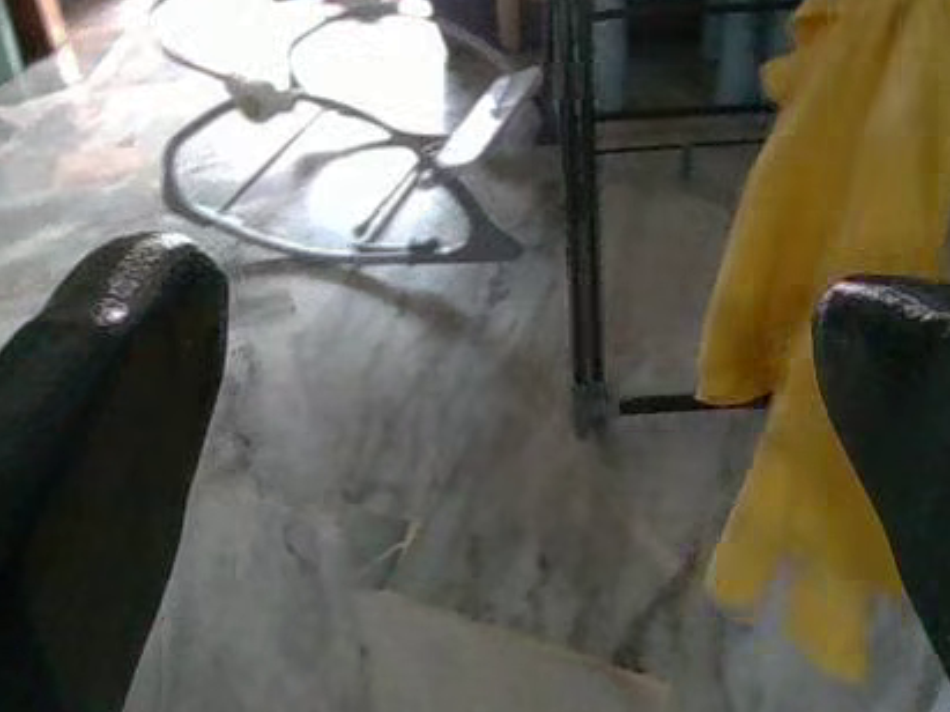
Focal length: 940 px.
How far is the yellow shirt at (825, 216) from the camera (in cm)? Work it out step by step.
Real size ≈ 11.0 cm
Endpoints: (742, 203), (945, 237)
Size in the image = √((945 − 742)² + (237 − 203)²) = 206 px
Depth = focal length × real size ÷ size in the image = 940 × 11.0 ÷ 206 = 50.2 cm
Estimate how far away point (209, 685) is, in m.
0.89
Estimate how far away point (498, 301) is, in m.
1.31
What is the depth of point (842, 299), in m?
0.10
